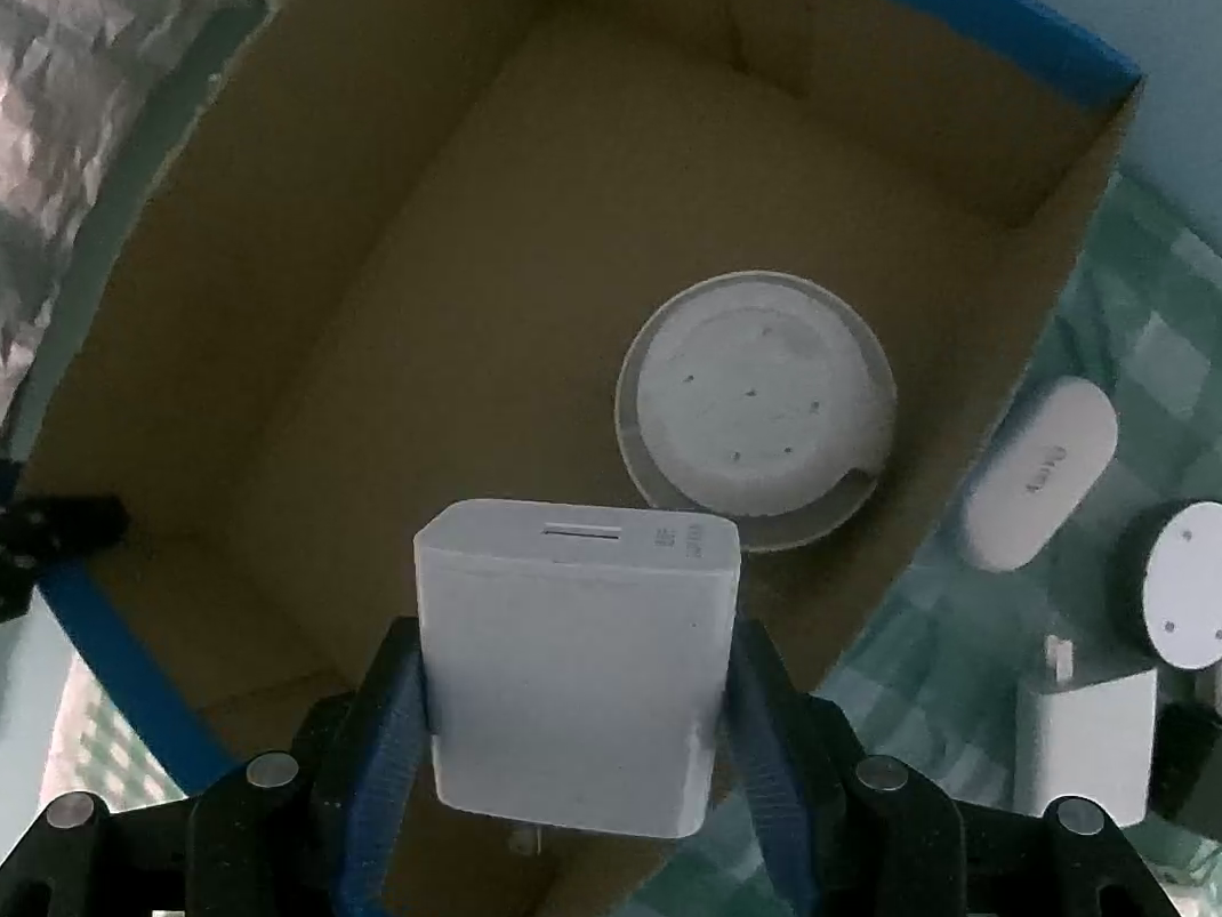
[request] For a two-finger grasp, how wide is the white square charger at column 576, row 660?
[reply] About 0.048 m.
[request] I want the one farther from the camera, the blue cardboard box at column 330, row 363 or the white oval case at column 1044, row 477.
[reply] The blue cardboard box.
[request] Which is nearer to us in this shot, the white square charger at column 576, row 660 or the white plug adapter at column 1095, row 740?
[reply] The white square charger.
